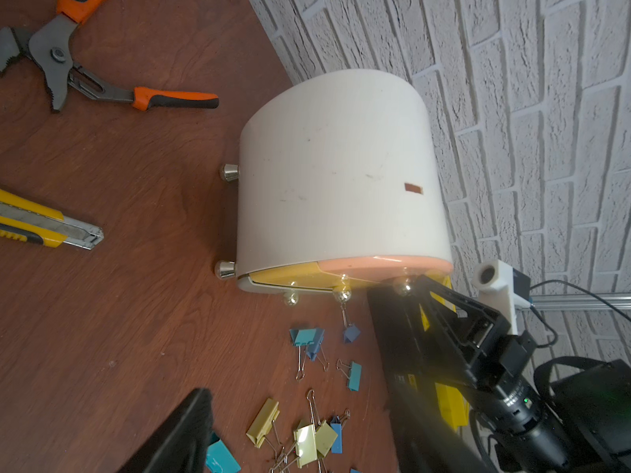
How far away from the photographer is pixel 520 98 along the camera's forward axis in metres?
0.51

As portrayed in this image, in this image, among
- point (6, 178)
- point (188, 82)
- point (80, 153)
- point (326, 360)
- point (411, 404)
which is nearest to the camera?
point (411, 404)

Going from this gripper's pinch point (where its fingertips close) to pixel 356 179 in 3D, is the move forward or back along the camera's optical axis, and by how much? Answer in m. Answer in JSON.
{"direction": "forward", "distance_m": 0.127}

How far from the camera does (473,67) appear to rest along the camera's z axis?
0.50 metres

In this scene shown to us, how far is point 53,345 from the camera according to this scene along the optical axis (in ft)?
0.66

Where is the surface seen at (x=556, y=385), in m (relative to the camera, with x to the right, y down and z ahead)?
(0.239, 0.138, 0.271)

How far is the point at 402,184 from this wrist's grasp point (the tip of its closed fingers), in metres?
0.18

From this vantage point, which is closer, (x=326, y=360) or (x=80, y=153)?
(x=80, y=153)

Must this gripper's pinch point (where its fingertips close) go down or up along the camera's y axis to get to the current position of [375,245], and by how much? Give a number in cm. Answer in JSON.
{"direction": "up", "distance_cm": 4.5}

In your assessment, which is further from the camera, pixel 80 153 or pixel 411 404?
pixel 80 153

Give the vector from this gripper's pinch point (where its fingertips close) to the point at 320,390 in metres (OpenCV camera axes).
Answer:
(0.011, 0.206, 0.377)

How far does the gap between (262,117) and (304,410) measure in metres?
0.41

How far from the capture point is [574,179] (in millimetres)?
578

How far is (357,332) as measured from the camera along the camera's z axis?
601mm

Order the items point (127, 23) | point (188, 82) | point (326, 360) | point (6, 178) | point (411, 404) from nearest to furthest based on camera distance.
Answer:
point (411, 404)
point (6, 178)
point (127, 23)
point (188, 82)
point (326, 360)

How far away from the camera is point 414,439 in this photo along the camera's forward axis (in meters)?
0.08

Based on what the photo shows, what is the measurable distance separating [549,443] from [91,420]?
421 millimetres

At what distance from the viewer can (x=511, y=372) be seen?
253 mm

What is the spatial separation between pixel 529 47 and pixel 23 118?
66.7 cm

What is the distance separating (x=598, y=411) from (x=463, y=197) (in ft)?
1.64

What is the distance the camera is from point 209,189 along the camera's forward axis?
0.34 meters

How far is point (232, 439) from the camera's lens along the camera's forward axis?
1.036 ft

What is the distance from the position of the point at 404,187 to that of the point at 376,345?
1.831 feet

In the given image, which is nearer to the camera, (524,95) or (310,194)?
(310,194)

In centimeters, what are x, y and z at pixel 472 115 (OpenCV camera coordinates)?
(31.0, -22.3, 54.6)

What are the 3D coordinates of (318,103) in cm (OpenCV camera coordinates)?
(0.2, -11.2, 24.4)

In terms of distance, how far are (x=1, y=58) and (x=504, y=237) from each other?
3.001ft
